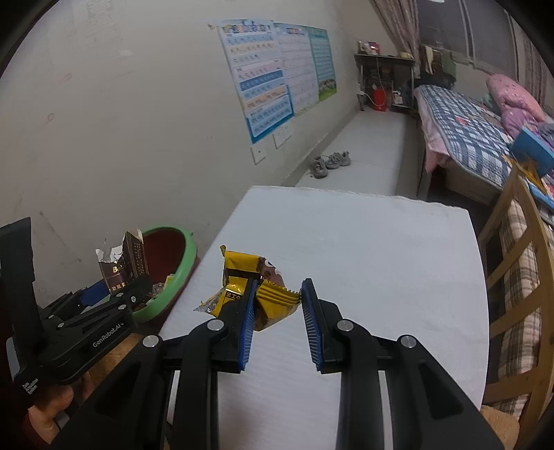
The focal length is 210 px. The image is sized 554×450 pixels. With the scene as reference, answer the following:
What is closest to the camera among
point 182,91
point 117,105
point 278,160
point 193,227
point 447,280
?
point 447,280

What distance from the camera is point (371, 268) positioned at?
0.318 m

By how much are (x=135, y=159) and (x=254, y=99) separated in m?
0.569

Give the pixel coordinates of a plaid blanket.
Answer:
(464, 131)

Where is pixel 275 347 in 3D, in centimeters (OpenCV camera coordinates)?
(-0.4, 15.9, 26.8)

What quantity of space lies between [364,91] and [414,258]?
2493 mm

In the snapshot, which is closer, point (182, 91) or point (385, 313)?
point (385, 313)

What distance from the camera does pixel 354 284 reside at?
0.308m

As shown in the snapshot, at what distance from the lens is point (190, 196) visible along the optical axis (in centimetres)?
69.5

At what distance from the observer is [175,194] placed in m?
0.639

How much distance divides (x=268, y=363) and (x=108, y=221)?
1.807 ft

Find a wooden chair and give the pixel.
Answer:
(543, 271)

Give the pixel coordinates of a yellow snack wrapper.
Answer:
(242, 280)

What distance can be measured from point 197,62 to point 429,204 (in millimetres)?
801

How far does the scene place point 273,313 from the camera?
0.111 m

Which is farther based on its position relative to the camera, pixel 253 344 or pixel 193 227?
pixel 193 227

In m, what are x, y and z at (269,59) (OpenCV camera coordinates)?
(-0.040, -0.826, 0.755)

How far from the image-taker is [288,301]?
0.116 m

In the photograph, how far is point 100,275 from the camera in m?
0.462

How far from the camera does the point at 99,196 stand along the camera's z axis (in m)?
0.415
